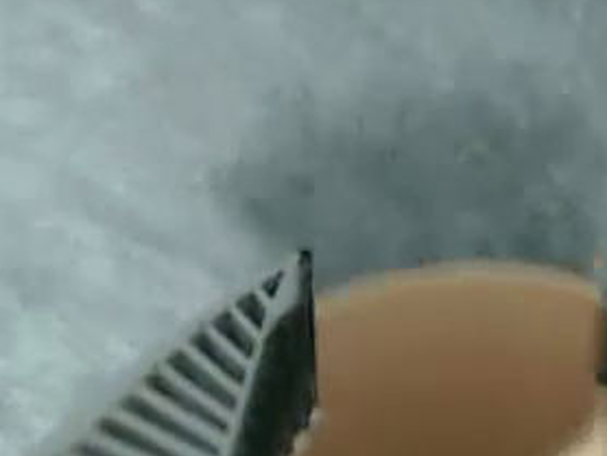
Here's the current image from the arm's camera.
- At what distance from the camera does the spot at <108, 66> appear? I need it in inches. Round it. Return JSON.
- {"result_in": 8}
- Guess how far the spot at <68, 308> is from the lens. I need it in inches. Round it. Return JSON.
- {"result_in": 9}
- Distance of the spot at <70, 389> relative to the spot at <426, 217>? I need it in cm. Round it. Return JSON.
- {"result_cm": 9}
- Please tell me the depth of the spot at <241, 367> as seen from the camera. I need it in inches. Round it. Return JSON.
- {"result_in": 4}
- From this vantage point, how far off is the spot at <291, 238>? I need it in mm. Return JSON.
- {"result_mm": 211}
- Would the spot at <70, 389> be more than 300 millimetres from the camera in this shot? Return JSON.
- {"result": false}
